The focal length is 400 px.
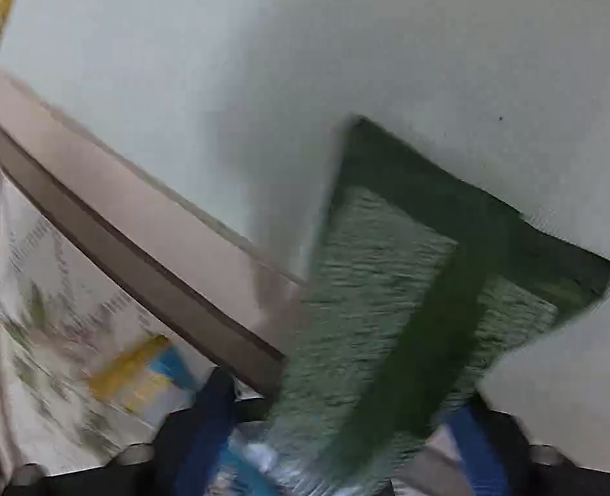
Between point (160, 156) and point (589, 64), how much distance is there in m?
0.16

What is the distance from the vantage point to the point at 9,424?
30.7 cm

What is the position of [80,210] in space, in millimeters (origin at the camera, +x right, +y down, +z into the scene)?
(-111, -19, 175)

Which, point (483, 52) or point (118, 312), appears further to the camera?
point (118, 312)

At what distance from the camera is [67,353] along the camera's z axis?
214mm

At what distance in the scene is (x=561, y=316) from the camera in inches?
3.79

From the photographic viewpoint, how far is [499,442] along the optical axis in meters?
0.08

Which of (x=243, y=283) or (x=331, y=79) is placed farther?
(x=243, y=283)

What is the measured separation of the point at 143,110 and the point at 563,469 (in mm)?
178

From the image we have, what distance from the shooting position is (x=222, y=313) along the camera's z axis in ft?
0.51

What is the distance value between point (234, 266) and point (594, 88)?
138mm

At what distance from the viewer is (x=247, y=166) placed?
5.41 inches

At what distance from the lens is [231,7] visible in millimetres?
125

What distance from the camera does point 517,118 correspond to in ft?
0.34

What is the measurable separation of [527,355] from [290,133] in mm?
109

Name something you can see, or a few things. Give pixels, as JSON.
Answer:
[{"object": "green soft packet", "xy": [407, 312]}]

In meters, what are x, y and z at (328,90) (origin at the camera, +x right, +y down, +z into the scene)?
(0.007, -0.050, 0.121)

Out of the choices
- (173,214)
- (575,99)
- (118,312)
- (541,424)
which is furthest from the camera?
(118,312)
